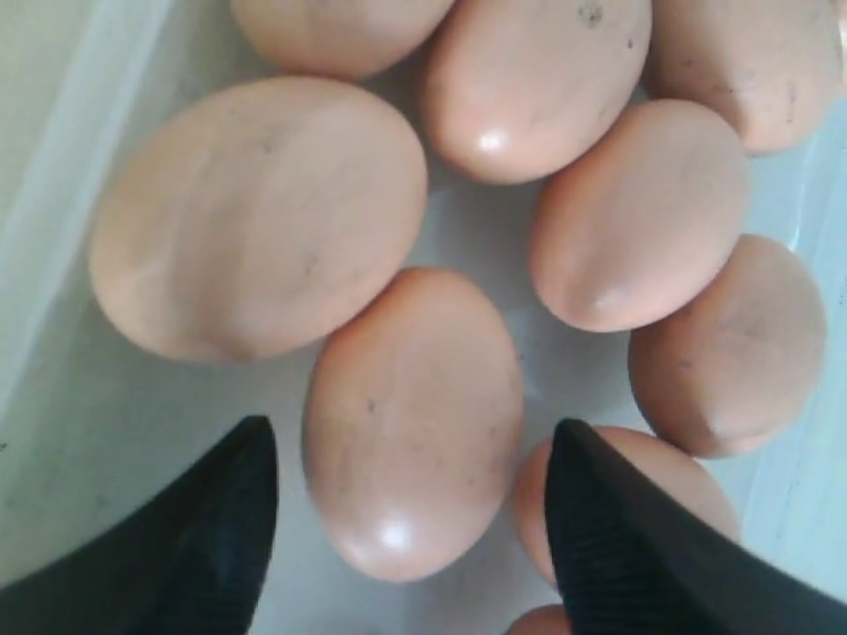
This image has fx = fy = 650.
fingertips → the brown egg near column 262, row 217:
2.2in
